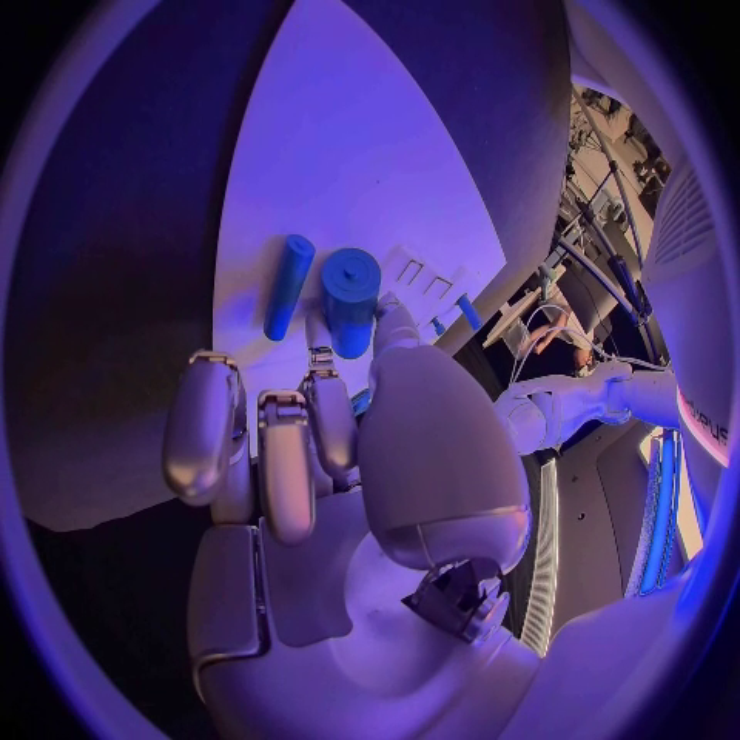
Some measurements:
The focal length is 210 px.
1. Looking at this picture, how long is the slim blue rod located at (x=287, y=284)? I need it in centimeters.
Looks like 4.9 cm.
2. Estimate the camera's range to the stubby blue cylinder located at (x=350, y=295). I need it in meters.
I'd estimate 0.104 m.
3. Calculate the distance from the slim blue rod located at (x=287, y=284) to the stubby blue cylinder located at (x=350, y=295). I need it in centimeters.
3.2 cm or so.
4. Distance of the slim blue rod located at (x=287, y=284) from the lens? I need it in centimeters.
9.2 cm, roughly.
